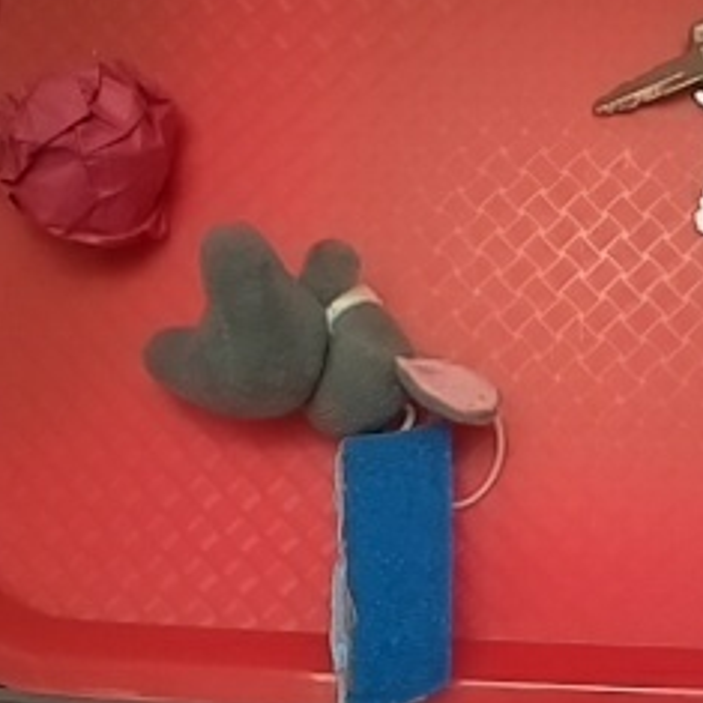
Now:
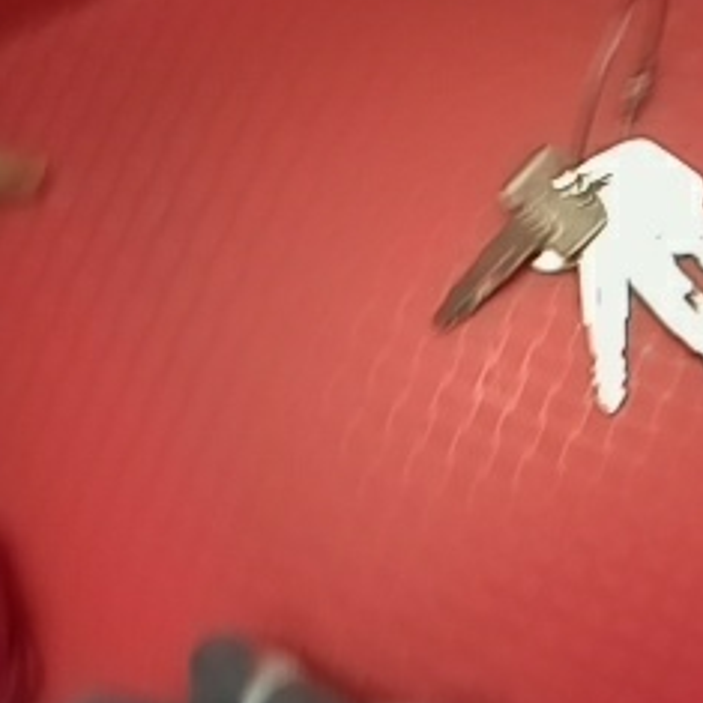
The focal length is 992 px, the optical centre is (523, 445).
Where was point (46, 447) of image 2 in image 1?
[249, 65]
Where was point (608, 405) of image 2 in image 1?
[702, 226]
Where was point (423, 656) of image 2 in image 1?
[472, 350]
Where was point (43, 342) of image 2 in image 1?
out of view
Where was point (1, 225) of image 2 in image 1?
out of view
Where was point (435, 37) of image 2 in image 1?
out of view
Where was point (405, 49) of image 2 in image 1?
out of view
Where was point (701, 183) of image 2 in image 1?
out of view
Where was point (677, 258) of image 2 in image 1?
out of view
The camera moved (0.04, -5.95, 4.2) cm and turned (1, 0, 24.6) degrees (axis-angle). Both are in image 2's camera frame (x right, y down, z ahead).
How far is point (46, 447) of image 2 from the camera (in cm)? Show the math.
Same point in image 1: (249, 65)
Lens distortion: too large to triangulate
Depth by eye ≈ 22.9 cm
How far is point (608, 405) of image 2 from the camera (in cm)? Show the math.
Same point in image 1: (702, 226)
Lens distortion: small
Without the rotation = (702, 226) rotated by (-1, 0, -24.6) degrees = (598, 189)
Parallax in y = 189 - 405 = -216 px
Pixels from centre = 189 - 445 = -256 px
Depth = (focal length * move down - pixels from centre * move ahead) / parallax = (992 * (-5.95) - (-256) * 4.2) / (-216) = (-5902.4 - (-1075.2)) / (-216) = -4827.2 / (-216) = 22.3 cm
